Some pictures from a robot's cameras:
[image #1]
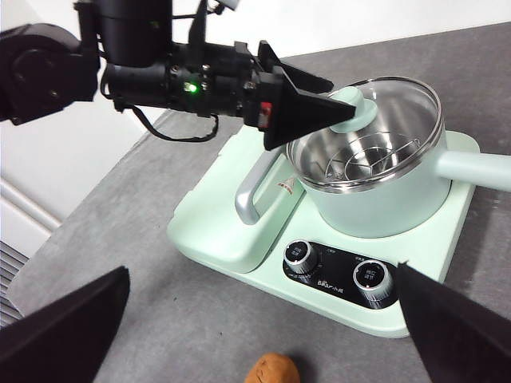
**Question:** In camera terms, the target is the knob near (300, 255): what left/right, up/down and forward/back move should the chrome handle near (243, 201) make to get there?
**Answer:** right by 6.3 cm, down by 5.8 cm, back by 3.1 cm

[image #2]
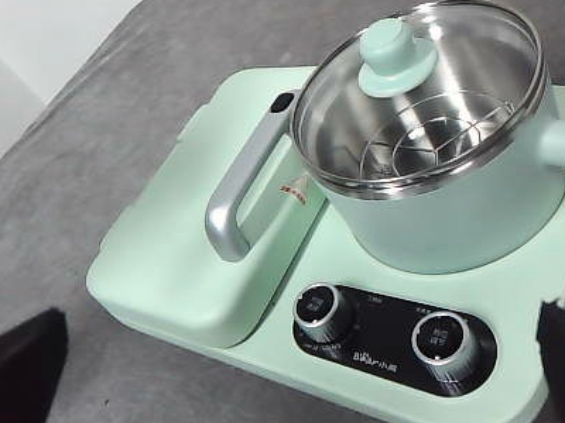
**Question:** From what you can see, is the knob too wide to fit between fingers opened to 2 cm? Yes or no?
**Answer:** yes

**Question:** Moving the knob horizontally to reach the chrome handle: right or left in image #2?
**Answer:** left

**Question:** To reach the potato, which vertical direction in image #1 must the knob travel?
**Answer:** down

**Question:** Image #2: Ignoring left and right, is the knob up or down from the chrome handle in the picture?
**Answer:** down

